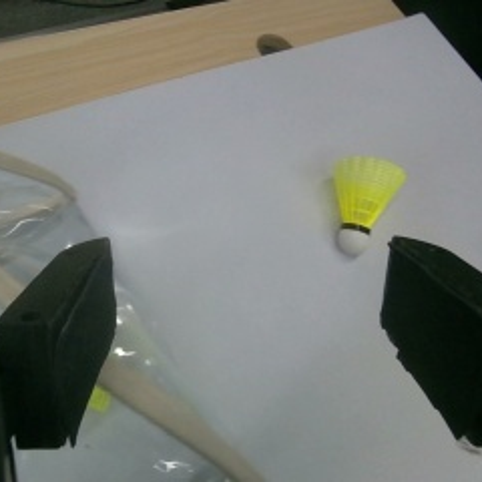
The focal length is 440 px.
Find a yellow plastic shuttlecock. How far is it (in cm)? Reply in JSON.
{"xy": [368, 175], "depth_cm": 37.5}
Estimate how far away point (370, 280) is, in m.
0.39
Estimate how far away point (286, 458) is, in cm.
30.7
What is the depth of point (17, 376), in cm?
6.6
